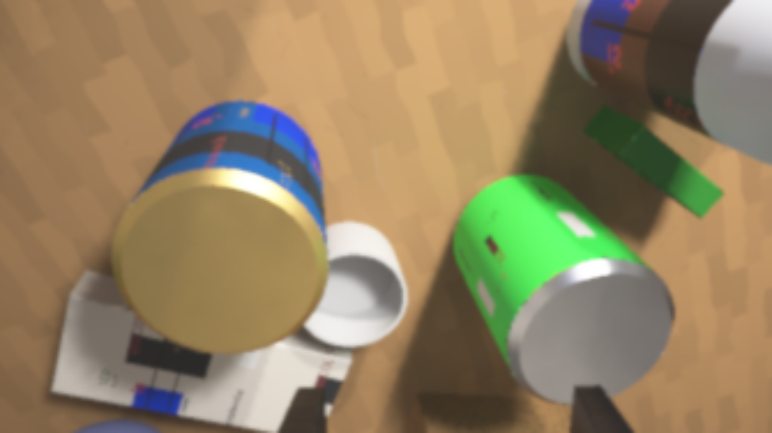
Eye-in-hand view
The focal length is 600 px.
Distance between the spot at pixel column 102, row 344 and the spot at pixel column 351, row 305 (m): 0.131
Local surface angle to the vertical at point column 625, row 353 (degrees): 90
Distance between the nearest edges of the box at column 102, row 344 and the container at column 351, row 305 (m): 0.015
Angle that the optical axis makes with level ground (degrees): 66
